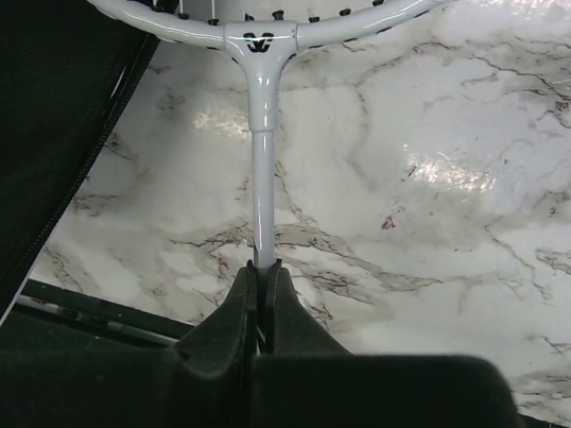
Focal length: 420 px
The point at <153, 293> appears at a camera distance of 27 centimetres.
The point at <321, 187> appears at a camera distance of 22 centimetres.
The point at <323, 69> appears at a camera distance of 20 centimetres.
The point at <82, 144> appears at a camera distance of 17 centimetres.
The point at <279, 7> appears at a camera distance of 19 centimetres.
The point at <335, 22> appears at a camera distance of 12 centimetres.
